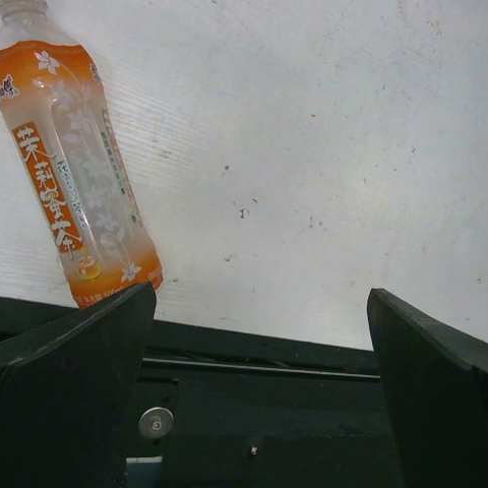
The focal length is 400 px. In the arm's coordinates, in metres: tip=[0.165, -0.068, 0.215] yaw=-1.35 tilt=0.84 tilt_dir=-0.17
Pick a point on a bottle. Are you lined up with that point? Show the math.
Bottle: at (45, 80)
Spot straight below the gripper: (173, 239)
Gap right in the image ≈ -0.082 m
Gap up in the image ≈ 0.101 m
Image right, in the arm's axes = (cos(yaw), sin(yaw)) = (cos(-1.35), sin(-1.35)) = (0.219, -0.976)
Image up, in the arm's axes = (-sin(yaw), cos(yaw)) = (0.976, 0.219)
Move = gap right * image right + gap up * image up = -0.082 * (0.219, -0.976) + 0.101 * (0.976, 0.219) = (0.081, 0.102) m
Goal = tip + move = (0.165, -0.068) + (0.081, 0.102) = (0.246, 0.034) m
Length of the move = sqrt(0.081^2 + 0.102^2) = 0.130 m
Lined up (within 0.02 m)? 0.130 >= 0.02, so no
